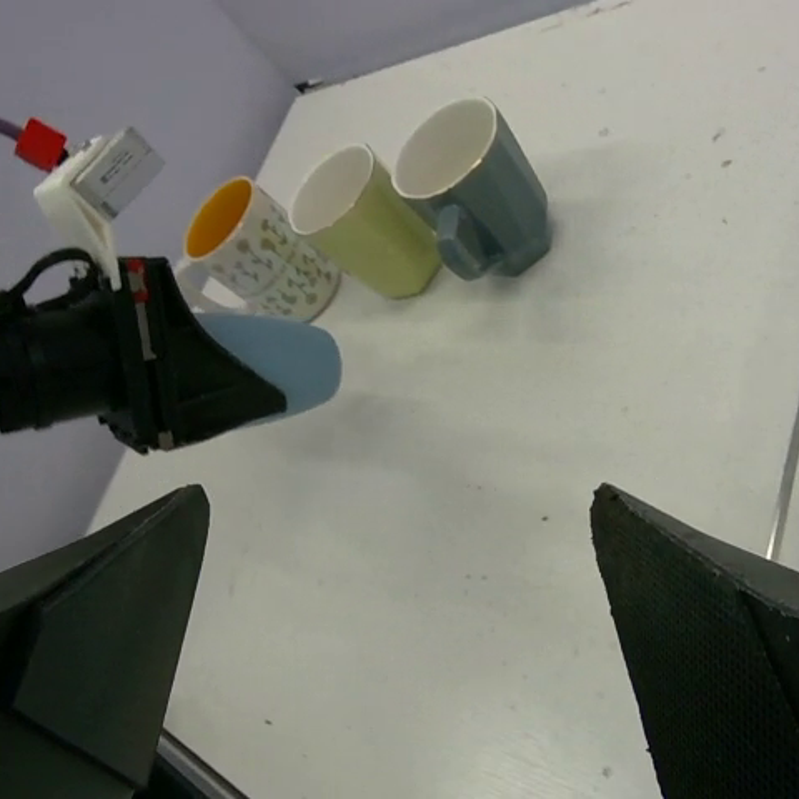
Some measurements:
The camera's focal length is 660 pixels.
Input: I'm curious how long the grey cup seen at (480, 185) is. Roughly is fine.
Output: About 12 centimetres
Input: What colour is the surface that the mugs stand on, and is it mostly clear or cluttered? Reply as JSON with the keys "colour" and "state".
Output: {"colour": "white", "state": "mostly clear"}
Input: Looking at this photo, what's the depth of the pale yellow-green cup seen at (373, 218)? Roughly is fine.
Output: About 47 centimetres
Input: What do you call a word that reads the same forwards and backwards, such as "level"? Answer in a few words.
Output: A palindrome
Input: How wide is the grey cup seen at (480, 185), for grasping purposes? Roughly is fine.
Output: About 8 centimetres
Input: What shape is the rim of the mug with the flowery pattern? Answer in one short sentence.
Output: Its rim is round.
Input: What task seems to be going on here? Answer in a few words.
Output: A robot handling mugs
